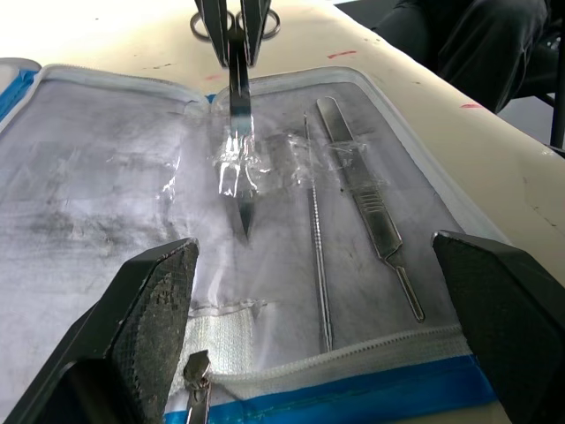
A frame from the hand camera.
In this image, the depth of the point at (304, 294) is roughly 9.6cm.
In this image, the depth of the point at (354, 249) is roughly 10.4cm.
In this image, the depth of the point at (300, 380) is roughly 8.0cm.
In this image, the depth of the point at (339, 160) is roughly 13.0cm.
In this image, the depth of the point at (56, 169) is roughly 12.9cm.
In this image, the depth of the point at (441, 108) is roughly 15.3cm.
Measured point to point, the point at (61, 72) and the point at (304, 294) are 17.2cm apart.
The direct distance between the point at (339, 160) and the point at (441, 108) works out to 6.1cm.
